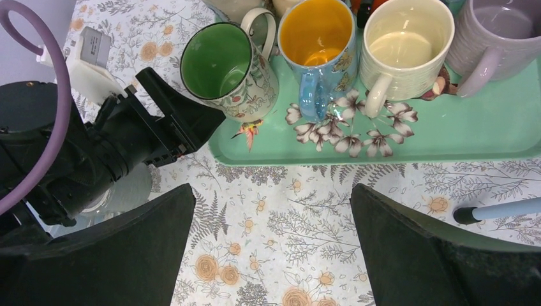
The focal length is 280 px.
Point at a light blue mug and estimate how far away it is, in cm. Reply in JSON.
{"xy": [316, 30], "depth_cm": 35.5}
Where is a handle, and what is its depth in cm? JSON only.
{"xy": [474, 82], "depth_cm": 29.0}
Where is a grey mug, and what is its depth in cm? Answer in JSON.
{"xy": [494, 49], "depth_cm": 27.7}
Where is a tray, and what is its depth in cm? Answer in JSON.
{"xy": [481, 127], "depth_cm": 33.7}
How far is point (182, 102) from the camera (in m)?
0.312
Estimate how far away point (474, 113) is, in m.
0.341
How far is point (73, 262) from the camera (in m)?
0.061
